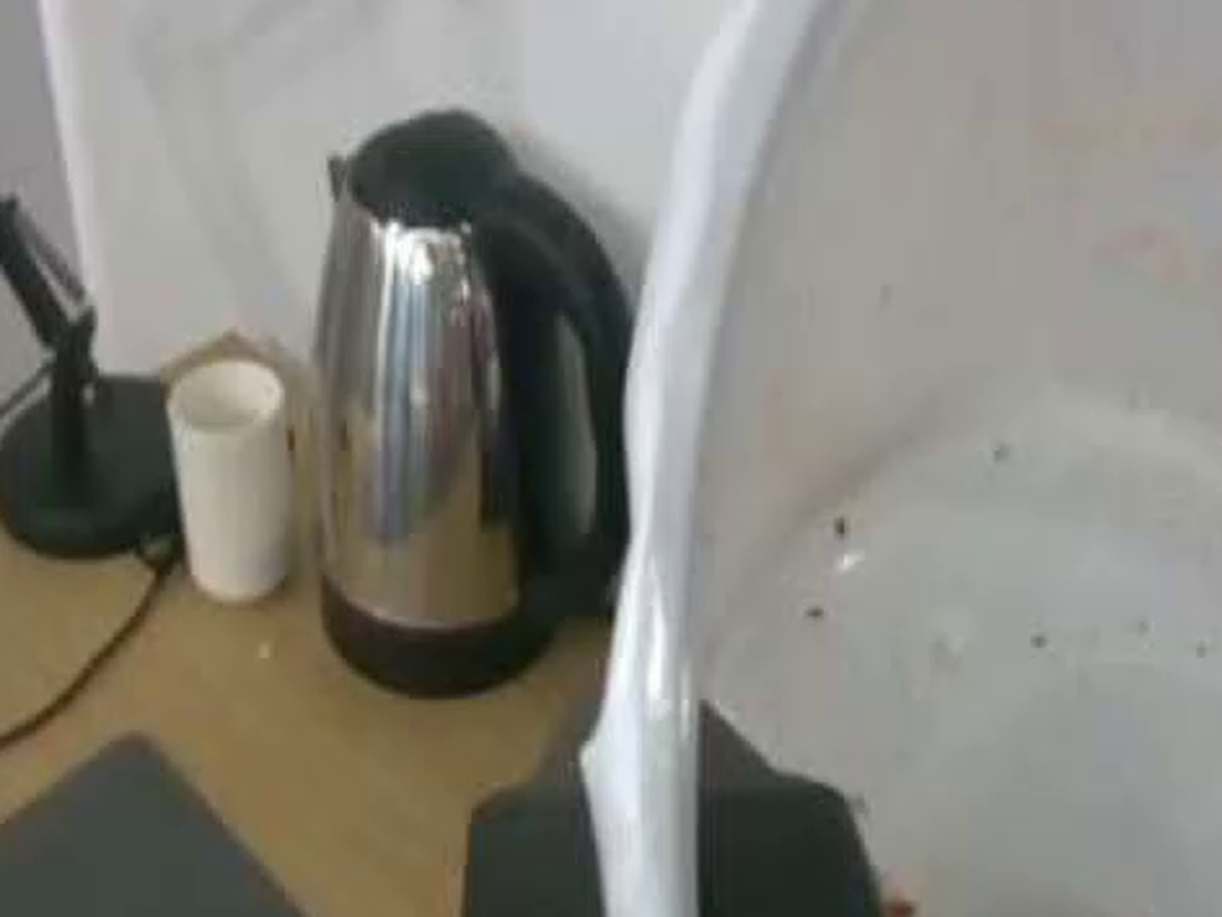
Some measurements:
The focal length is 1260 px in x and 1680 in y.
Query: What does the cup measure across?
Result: 6.8 centimeters
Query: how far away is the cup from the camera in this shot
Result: 77.0 centimeters
